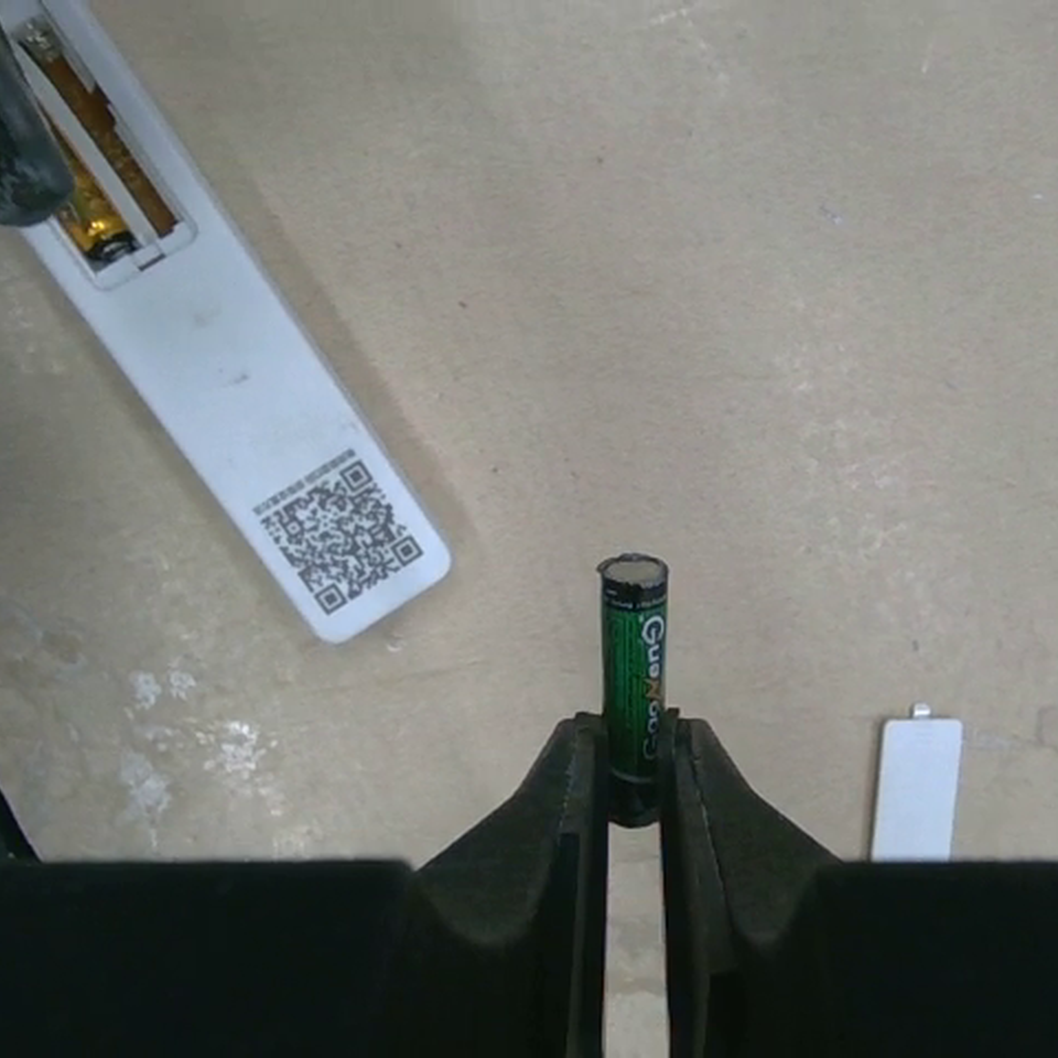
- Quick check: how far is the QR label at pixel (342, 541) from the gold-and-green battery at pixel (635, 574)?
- As the crow flies, the QR label at pixel (342, 541) to the gold-and-green battery at pixel (635, 574) is 10.0 cm.
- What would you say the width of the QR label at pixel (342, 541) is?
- To fit around the QR label at pixel (342, 541), the fingers should spread 2.5 cm.
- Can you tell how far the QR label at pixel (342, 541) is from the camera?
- From the viewpoint of this photo, the QR label at pixel (342, 541) is 21.0 cm away.
